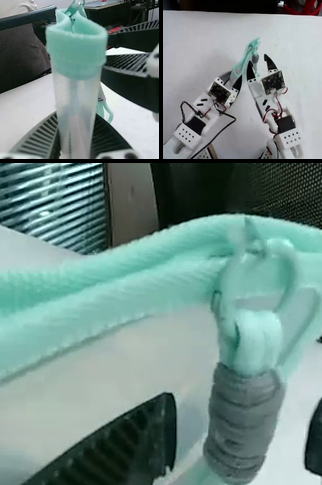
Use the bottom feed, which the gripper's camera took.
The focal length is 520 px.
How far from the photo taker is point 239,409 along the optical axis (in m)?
0.122

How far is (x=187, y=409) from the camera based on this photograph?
0.371 m

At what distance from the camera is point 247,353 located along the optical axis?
0.118m

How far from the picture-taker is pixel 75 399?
1.197 feet

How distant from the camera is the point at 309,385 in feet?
1.334

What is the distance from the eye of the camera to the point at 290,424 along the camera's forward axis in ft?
1.213

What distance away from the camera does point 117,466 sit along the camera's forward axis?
0.107 metres

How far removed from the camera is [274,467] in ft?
1.105

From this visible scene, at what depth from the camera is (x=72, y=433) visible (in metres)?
0.339
